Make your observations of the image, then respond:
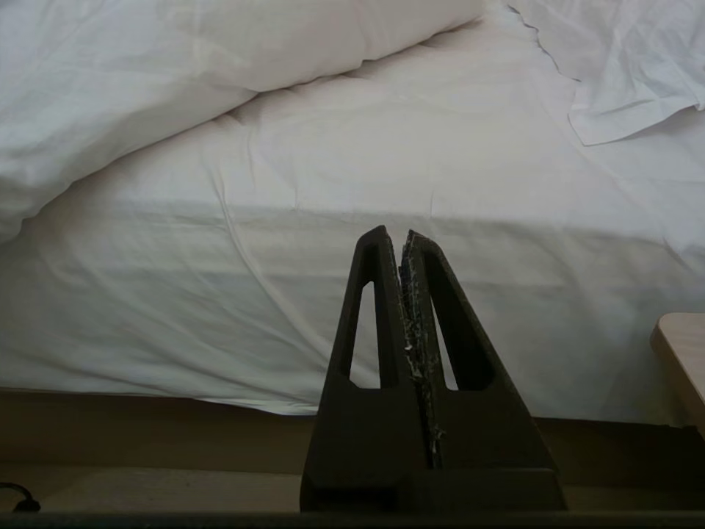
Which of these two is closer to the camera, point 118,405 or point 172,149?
point 172,149

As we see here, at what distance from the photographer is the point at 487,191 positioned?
38.3cm

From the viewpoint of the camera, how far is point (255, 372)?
47.8cm

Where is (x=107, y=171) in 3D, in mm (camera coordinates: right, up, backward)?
(-217, 82, -429)

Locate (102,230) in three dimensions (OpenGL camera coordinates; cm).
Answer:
(-22.0, 3.0, -42.6)

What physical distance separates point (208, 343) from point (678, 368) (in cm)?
39.4

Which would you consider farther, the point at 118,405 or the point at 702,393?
the point at 118,405

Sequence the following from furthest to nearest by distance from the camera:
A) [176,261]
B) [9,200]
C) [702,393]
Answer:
[176,261]
[9,200]
[702,393]

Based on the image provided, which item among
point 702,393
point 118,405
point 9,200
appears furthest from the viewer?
point 118,405

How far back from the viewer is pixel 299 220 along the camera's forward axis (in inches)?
15.59

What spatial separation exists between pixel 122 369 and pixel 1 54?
1.021ft

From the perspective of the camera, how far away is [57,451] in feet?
2.310

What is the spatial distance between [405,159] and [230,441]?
1.469 ft

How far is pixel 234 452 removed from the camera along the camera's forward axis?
65.0 cm

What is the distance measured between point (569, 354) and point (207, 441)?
1.562 feet

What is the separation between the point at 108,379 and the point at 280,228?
0.897ft

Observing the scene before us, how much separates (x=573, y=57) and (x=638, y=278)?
30.4 cm

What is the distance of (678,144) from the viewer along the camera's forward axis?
0.400 metres

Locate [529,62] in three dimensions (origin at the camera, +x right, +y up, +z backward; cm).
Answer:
(22.3, 25.3, -59.1)

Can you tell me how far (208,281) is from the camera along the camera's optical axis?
0.428 metres

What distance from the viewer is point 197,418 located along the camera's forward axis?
2.035 ft

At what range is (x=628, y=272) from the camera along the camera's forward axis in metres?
0.373
